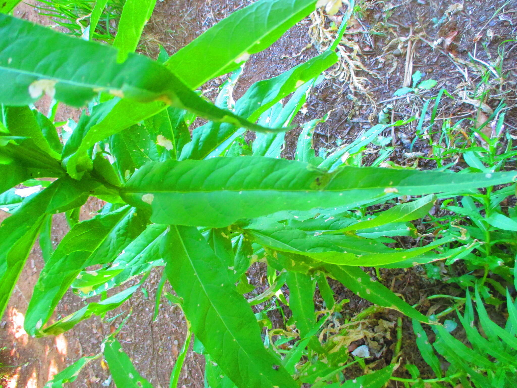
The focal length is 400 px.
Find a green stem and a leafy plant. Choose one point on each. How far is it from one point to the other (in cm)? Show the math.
Green stem: pixel (428, 380), depth: about 41.6 cm
Leafy plant: pixel (416, 85), depth: about 52.4 cm
Difference across the image: about 34.0 cm
Depth difference = 52.4 - 41.6 = 10.8 cm
Total distance = sqrt(difference across the image^2 + depth difference^2) = sqrt(34.0^2 + 10.8^2) = 35.7 cm
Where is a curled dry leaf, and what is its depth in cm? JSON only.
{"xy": [476, 103], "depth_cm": 47.7}
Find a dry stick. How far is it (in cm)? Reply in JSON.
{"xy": [408, 60], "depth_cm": 53.3}
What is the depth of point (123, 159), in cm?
31.8
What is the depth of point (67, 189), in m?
0.273
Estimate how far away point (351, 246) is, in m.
0.365
